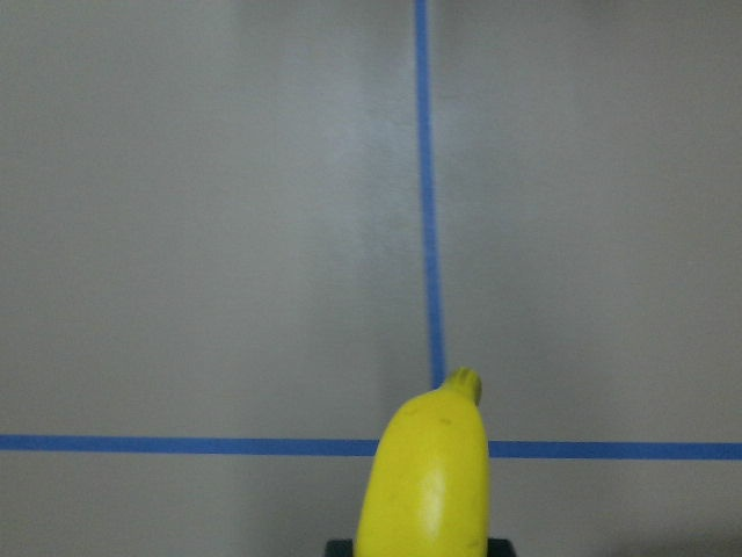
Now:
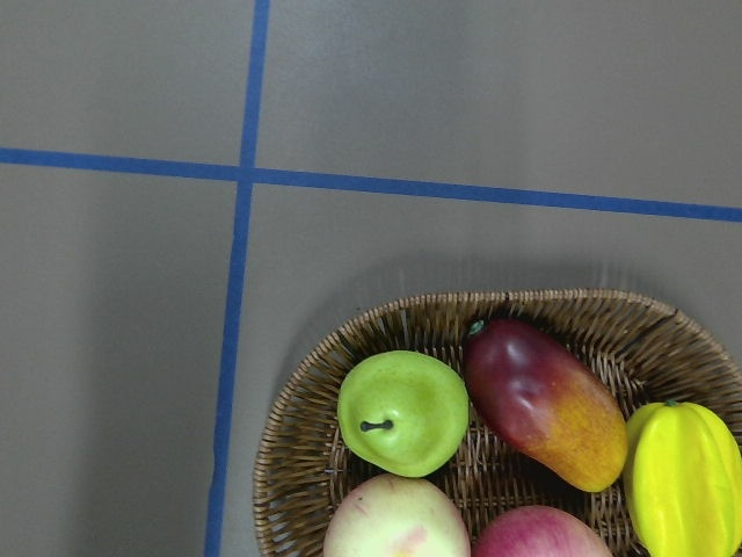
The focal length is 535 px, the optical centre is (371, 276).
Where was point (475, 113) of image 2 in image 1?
[726, 360]
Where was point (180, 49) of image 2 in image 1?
[412, 329]
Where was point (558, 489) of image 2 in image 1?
out of view
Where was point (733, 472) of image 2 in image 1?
out of view
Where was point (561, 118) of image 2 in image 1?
out of view
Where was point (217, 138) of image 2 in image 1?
hidden
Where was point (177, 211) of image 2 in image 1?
hidden
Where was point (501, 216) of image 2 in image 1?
out of view
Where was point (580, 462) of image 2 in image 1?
out of view
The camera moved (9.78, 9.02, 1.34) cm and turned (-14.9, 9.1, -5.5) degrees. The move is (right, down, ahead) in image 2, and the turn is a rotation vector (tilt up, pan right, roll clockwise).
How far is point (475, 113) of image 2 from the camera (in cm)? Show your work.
Match in image 1: (726, 360)
Lens distortion: small
With the camera's turn undone = (726, 360) rotated by (14.9, -9.1, 5.5) degrees = (609, 245)
Disparity in x = 609 − 475 = 134 px
Pixels from centre = 609 − 371 = 238 px
Depth = (focal length × move right − pixels from centre × move ahead) / disparity = (535 × 9.78 − 238 × 1.34) / 134 = (5232.3 − 318.92) / 134 = 4913.38 / 134 = 36.7 cm
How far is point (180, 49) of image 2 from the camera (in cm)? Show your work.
Match in image 1: (412, 329)
Lens distortion: small
With the camera's turn undone = (412, 329) rotated by (14.9, -9.1, 5.5) degrees = (328, 188)
Disparity in x = 328 − 180 = 148 px
Pixels from centre = 328 − 371 = -43 px
Depth = (focal length × move right − pixels from centre × move ahead) / disparity = (535 × 9.78 − (-43) × 1.34) / 148 = (5232.3 − (-57.62)) / 148 = 5289.92 / 148 = 35.7 cm
